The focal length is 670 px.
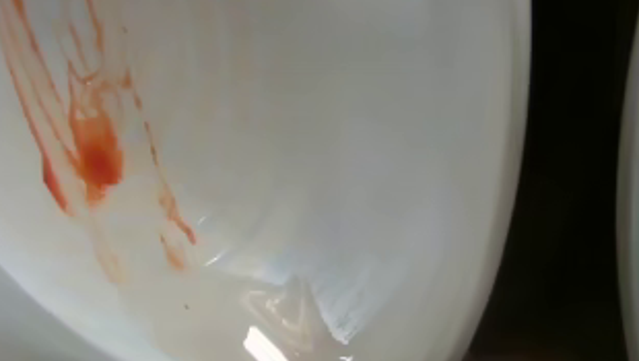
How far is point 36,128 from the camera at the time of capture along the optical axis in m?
0.145

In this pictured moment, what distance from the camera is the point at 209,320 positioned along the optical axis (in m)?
0.133

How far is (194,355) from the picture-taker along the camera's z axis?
0.448ft

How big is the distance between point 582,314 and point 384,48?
1.87 inches

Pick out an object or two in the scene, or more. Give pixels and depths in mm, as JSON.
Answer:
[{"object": "streaked plate", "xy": [231, 225], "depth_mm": 124}]

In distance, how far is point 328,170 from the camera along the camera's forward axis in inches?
4.16

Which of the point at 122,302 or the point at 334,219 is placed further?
the point at 122,302

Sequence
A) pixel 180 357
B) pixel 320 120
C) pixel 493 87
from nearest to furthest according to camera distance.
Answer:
pixel 493 87
pixel 320 120
pixel 180 357

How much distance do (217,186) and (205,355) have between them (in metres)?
0.036

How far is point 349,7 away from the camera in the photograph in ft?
0.311

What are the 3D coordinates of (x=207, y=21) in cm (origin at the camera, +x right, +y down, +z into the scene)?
(-1.8, -2.5, 11.3)

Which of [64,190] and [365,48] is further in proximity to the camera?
[64,190]

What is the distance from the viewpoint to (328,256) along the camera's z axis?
0.362ft

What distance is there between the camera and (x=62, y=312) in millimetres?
158

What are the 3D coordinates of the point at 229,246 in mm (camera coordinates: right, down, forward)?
(-16, 12, 125)

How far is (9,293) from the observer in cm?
16.5

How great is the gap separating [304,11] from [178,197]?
4.6 cm

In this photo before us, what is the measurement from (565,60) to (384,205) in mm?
33
